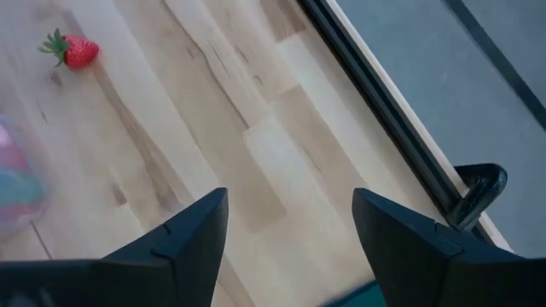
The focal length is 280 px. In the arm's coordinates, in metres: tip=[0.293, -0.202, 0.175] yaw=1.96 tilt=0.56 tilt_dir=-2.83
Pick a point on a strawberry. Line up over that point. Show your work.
Strawberry: at (74, 50)
Going straight down, the gripper lands at: (273, 203)
Offset right in the image ≈ -0.201 m
Offset up in the image ≈ 0.148 m
Image right, in the arm's axes = (cos(yaw), sin(yaw)) = (cos(1.96), sin(1.96)) = (-0.379, 0.925)
Image up, in the arm's axes = (-sin(yaw), cos(yaw)) = (-0.925, -0.379)
Move = offset right * image right + offset up * image up = -0.201 * (-0.379, 0.925) + 0.148 * (-0.925, -0.379) = (-0.061, -0.242) m
New position = tip + move = (0.293, -0.202) + (-0.061, -0.242) = (0.232, -0.444) m
Length of the move = sqrt((-0.061)^2 + (-0.242)^2) = 0.250 m
Already lined up (within 0.02 m)? 0.250 >= 0.02, so no
